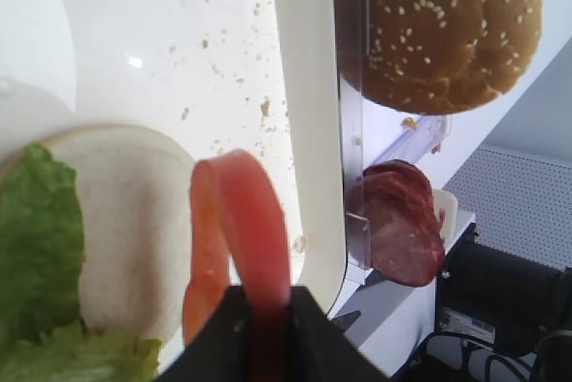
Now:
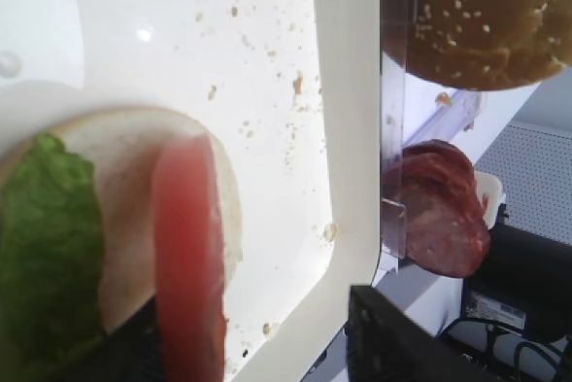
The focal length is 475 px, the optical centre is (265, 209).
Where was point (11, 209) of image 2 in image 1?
[4, 207]
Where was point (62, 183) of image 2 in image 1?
[48, 186]
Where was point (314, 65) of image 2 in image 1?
[280, 91]
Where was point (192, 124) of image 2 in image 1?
[165, 141]
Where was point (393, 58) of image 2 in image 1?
[352, 86]
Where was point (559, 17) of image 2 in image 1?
[490, 51]
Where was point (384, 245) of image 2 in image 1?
[351, 257]
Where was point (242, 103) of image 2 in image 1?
[213, 123]
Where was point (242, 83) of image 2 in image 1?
[213, 105]
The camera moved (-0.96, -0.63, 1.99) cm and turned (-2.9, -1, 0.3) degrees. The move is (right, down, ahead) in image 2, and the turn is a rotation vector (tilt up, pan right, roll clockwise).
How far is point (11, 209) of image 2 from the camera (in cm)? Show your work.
In image 1: (4, 207)
Lens distortion: small
With the camera's turn undone = (4, 207) rotated by (2.9, 1, -0.3) degrees = (14, 184)
Disparity in y = 184 - 209 = -25 px
Pixels from centre = 184 - 209 = -25 px
Depth = (focal length * move down - pixels from centre * move ahead) / disparity = (475 * (-0.63) - (-25) * 1.99) / (-25) = (-299.25 - (-49.75)) / (-25) = -249.5 / (-25) = 10.0 cm
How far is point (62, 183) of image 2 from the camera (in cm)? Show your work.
In image 1: (48, 186)
Lens distortion: small
With the camera's turn undone = (48, 186) rotated by (2.9, 1, -0.3) degrees = (57, 163)
Disparity in y = 163 - 183 = -20 px
Pixels from centre = 163 - 209 = -46 px
Depth = (focal length * move down - pixels from centre * move ahead) / disparity = (475 * (-0.63) - (-46) * 1.99) / (-20) = (-299.25 - (-91.54)) / (-20) = -207.71 / (-20) = 10.4 cm
